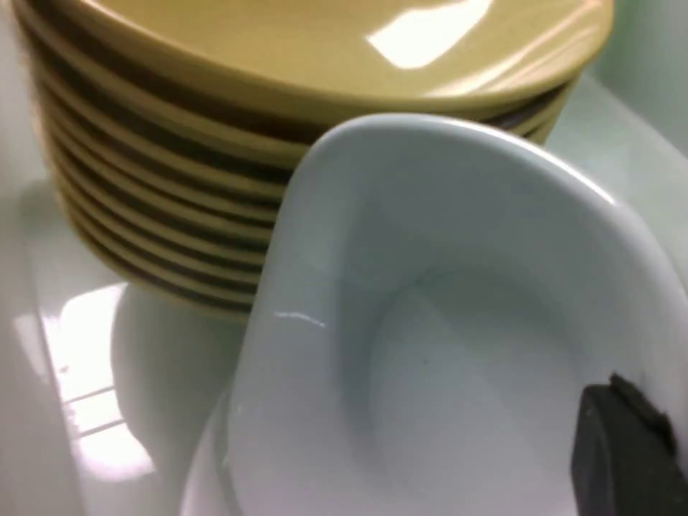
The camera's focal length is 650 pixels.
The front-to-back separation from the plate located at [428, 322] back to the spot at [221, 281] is 44 millimetres.
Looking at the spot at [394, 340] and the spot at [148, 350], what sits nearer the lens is the spot at [394, 340].
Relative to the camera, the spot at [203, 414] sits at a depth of 311 millimetres.
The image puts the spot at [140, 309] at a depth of 352 millimetres.
